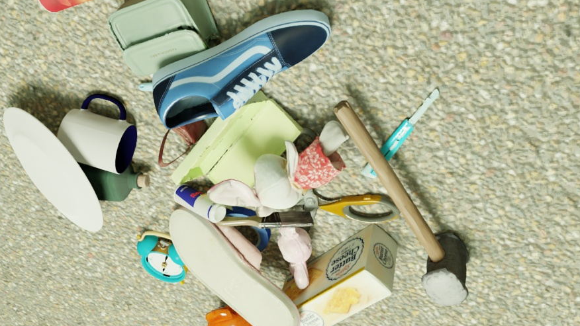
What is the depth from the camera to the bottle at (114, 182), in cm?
98.3
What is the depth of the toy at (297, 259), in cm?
94.1
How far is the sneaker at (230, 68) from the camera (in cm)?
75.2
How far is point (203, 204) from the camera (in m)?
0.930
